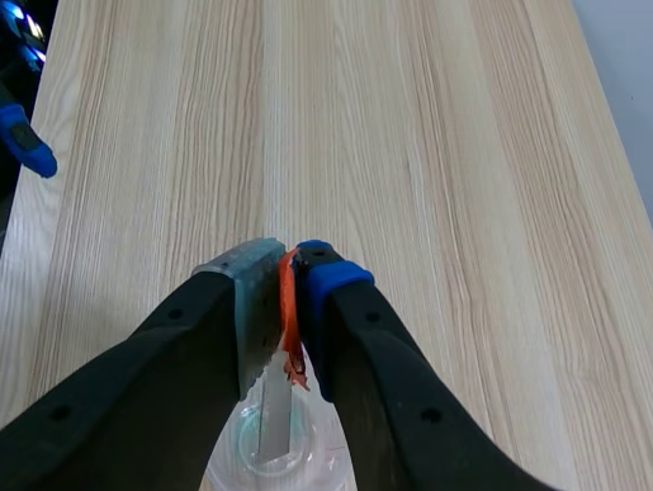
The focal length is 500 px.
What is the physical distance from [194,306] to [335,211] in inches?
14.65

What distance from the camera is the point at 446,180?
1.624 ft

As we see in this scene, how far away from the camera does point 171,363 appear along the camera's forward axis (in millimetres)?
79

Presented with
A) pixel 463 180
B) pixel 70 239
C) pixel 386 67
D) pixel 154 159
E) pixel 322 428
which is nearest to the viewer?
pixel 322 428

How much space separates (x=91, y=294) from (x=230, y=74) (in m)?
0.26

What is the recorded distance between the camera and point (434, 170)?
0.50 meters

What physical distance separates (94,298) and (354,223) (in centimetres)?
22.7

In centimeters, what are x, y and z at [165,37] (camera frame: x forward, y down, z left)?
(51.7, -21.7, 16.7)

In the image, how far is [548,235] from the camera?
486 mm

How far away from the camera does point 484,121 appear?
1.760 ft

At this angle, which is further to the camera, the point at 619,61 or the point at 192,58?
the point at 619,61

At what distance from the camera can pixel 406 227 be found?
1.524ft

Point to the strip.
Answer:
[265,421]

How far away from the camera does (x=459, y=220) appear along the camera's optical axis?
477 millimetres

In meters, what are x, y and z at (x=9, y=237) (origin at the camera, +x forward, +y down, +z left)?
(0.404, -0.006, 0.257)

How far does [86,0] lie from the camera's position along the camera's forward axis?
1.713ft

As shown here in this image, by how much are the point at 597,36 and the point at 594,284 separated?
1.363ft

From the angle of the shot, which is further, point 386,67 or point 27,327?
point 386,67
